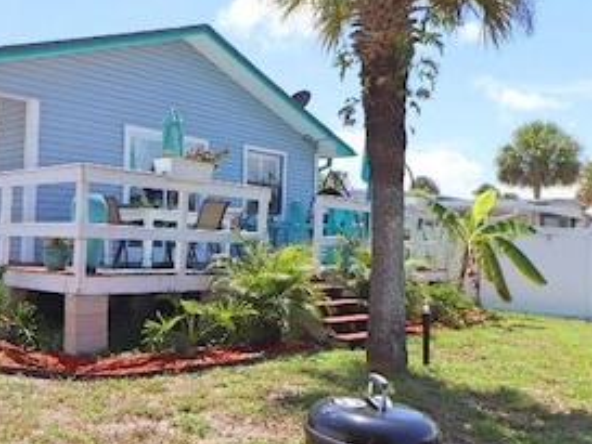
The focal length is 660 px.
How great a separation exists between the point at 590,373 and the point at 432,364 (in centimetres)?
190

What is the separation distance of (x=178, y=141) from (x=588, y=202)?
140ft

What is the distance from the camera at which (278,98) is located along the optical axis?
14.7 meters

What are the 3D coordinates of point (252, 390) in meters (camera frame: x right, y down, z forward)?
(-0.45, 1.64, 6.36)

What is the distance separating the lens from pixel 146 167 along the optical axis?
12.3 m

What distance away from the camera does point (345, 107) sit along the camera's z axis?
325 inches

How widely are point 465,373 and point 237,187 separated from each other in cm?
396

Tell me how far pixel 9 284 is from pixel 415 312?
6.61m

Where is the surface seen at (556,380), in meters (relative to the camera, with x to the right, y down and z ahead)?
(2.89, 1.84, 8.26)

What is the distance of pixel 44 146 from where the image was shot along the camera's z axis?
34.6ft

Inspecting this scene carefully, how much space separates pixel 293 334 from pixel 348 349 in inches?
33.5

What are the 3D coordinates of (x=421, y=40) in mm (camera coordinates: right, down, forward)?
(1349, -2067, 8091)

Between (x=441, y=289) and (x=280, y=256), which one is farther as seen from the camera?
(x=441, y=289)

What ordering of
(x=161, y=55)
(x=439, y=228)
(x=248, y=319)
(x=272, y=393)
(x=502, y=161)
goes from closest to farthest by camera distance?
1. (x=272, y=393)
2. (x=248, y=319)
3. (x=161, y=55)
4. (x=439, y=228)
5. (x=502, y=161)

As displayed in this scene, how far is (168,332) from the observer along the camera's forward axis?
786 centimetres

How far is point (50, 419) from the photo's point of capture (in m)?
5.06

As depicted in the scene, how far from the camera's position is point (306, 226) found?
13.4 meters

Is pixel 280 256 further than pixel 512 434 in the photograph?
Yes

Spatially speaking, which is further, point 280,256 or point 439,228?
point 439,228

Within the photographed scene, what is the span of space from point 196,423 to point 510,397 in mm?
3508

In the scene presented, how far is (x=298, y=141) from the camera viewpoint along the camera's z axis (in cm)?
1594

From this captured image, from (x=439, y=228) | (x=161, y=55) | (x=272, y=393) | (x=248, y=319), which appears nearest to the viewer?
(x=272, y=393)

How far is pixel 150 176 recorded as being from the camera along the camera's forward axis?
8.17 metres
